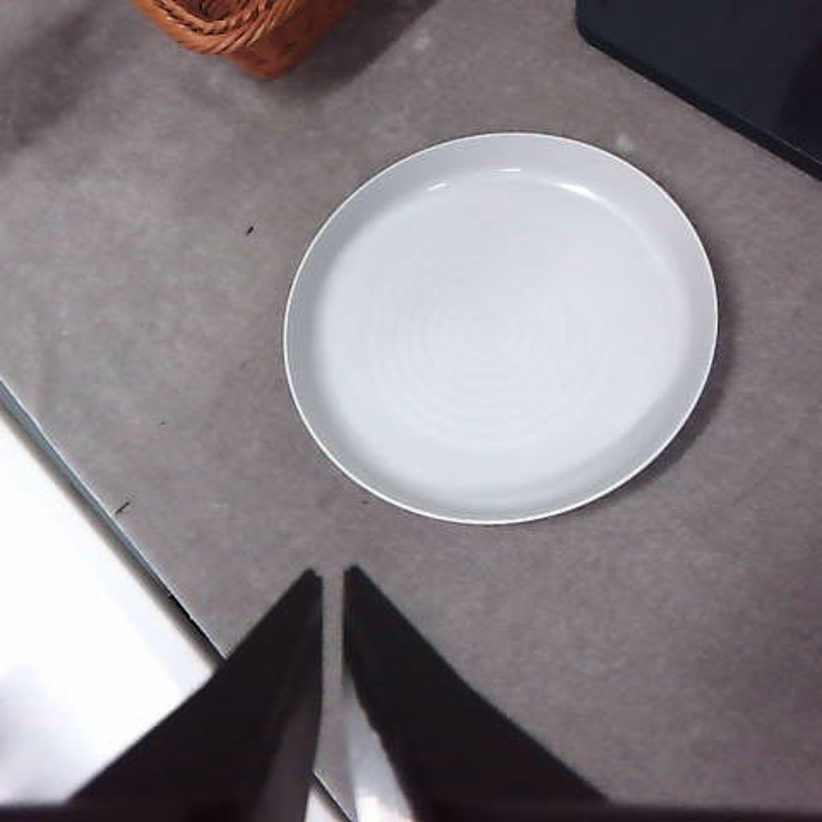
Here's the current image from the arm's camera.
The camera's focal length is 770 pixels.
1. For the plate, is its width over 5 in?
yep
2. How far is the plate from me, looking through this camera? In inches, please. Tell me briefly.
Roughly 14.9 in from the viewpoint.
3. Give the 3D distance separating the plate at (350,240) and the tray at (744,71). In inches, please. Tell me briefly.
Best guess: 7.7 in.
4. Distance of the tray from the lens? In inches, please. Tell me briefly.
Looks like 14.0 in.
